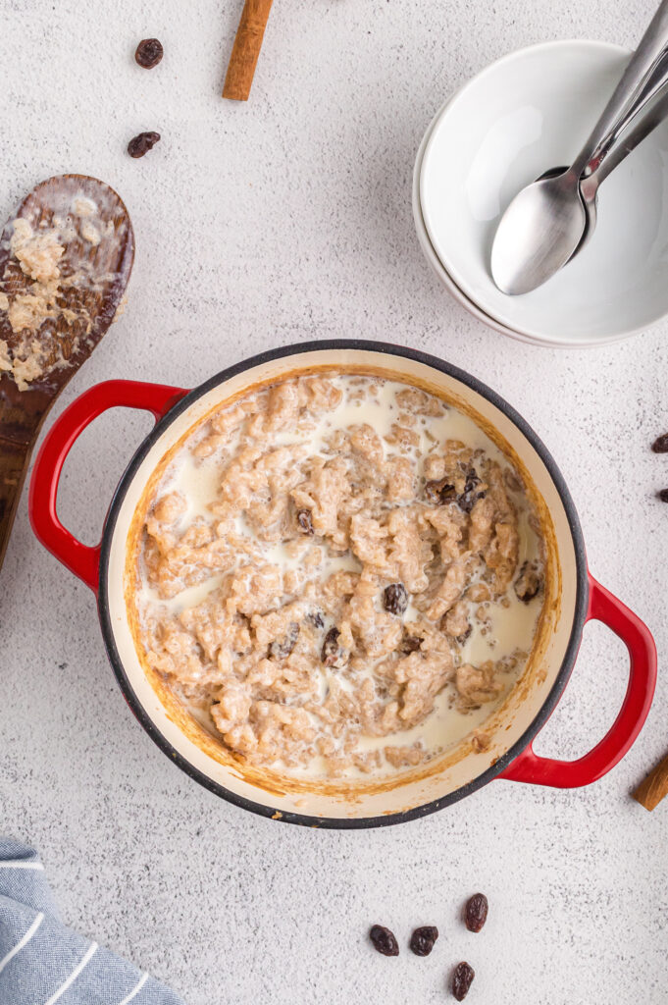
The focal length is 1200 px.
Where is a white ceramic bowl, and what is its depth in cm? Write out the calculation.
Position in the image: (436, 258)
Opposite edges: (422, 137), (510, 337)
Apparent span = √((510 - 422)² + (337 - 137)²) = 219 px
Actual span ≈ 9.0 cm
Distance = focal length · actual span / apparent span = 1200 · 9.0 / 219 = 49.3 cm
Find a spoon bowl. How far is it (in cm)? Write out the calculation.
Position in the image: (539, 233)
Opposite edges: (502, 290), (574, 174)
Apparent span = √((574 - 502)² + (290 - 174)²) = 137 px
Actual span ≈ 5.7 cm
Distance = focal length · actual span / apparent span = 1200 · 5.7 / 137 = 49.9 cm
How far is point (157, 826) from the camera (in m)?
0.529
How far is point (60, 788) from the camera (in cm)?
52.8
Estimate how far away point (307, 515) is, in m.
0.503
